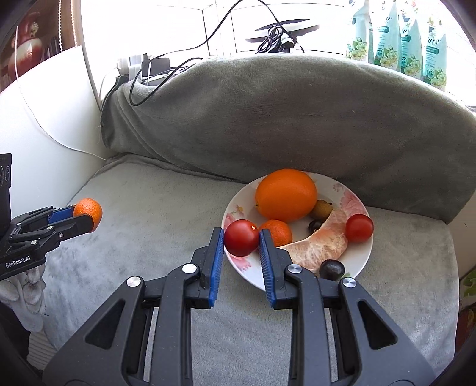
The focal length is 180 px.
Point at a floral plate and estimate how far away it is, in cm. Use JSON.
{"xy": [354, 202], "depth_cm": 20.3}
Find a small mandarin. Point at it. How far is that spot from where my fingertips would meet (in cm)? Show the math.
Where the fingertips would meet: pixel (240, 238), depth ≈ 12.9 cm
Small mandarin: pixel (278, 233), depth ≈ 18.1 cm
Ahead = object depth - fingertip depth = 18.1 - 12.9 = 5.2 cm
Right of the fingertips ≈ 3.9 cm
Down from the fingertips ≈ 1.1 cm
Total distance = √(ahead² + right² + down²) = √(5.2² + 3.9² + 1.1²) = 6.6 cm
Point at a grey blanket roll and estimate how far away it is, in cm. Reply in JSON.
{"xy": [283, 119], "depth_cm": 20.4}
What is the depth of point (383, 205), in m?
0.21
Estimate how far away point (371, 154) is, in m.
0.18
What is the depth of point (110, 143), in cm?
39.7
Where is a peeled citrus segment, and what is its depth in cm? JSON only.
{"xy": [321, 249], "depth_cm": 16.2}
